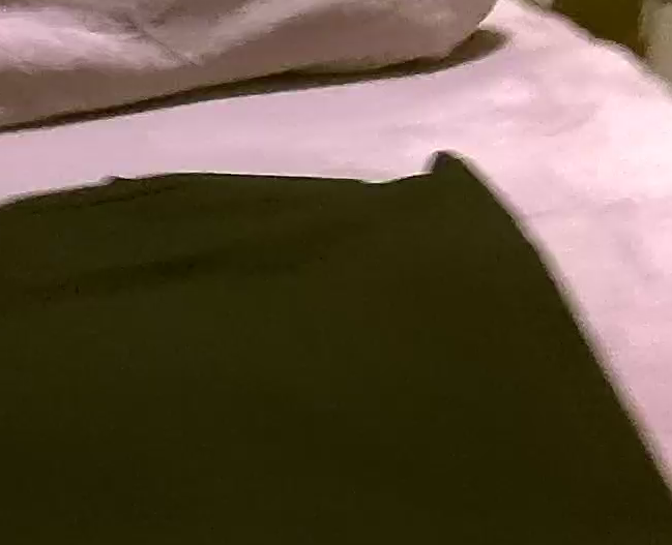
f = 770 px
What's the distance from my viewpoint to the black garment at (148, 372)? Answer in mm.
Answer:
244 millimeters
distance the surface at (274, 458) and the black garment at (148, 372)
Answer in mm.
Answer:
57 millimeters
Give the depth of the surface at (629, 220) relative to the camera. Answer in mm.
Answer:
381 millimeters
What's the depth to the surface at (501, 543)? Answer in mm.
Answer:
187 millimeters
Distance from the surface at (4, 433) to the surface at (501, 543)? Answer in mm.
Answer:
149 millimeters
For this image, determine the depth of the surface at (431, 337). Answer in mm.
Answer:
261 millimeters
